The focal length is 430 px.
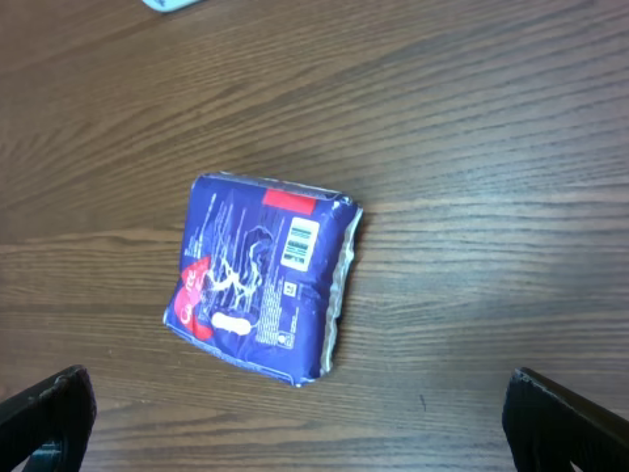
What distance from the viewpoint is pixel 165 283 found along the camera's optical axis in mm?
390

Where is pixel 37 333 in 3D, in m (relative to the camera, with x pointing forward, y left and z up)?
(0.448, 0.303, -0.107)

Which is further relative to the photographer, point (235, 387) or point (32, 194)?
point (32, 194)

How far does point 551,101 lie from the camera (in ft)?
0.942

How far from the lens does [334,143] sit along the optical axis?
0.340 meters

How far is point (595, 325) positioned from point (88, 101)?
498 millimetres

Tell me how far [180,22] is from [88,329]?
321mm

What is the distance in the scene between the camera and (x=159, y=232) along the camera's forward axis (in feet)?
1.305

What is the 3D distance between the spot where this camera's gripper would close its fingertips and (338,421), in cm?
25.1

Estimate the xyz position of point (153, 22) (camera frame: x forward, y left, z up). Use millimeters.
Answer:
(423, 164, 217)

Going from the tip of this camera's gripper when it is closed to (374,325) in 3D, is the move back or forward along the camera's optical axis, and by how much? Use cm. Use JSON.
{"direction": "forward", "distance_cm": 22.2}

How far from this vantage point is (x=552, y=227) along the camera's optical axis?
0.922 feet

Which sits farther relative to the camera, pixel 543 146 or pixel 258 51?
pixel 258 51

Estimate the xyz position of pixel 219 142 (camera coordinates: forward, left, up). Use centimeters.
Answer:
(38.1, 8.6, 8.5)

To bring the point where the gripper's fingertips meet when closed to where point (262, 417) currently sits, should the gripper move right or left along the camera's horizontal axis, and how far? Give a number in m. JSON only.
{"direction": "left", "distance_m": 0.038}

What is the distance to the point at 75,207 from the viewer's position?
442 millimetres

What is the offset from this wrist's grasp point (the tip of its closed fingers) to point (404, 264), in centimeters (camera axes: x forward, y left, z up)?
(21.8, -6.9, 1.4)

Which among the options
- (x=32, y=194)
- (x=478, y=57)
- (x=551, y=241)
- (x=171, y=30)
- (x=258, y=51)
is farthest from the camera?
(x=32, y=194)

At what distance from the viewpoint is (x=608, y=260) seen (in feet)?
0.881

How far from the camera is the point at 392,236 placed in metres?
0.318

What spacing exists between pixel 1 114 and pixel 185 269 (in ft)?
1.279

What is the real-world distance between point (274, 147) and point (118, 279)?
206 mm

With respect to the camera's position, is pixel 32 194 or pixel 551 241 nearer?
pixel 551 241

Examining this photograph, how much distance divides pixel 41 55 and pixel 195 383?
423 millimetres

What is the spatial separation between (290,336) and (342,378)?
70 millimetres

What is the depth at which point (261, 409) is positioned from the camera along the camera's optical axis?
345 mm

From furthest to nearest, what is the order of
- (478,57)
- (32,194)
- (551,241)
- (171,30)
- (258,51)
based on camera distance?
(32,194)
(171,30)
(258,51)
(478,57)
(551,241)
